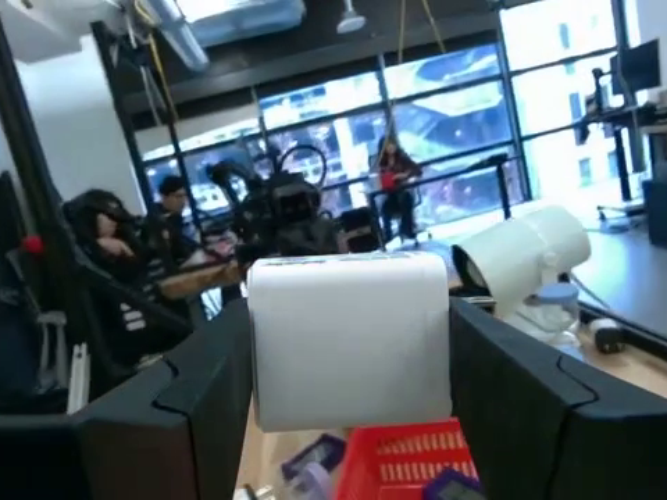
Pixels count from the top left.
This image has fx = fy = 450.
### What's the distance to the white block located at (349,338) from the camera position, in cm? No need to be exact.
Around 10 cm

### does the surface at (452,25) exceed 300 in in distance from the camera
No

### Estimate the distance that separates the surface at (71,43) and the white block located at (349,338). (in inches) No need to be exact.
Around 174 in

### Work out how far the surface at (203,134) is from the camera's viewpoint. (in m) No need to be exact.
Around 4.22 m

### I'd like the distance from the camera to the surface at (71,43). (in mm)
Around 3568 mm

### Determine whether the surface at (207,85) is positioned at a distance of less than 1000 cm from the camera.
Yes

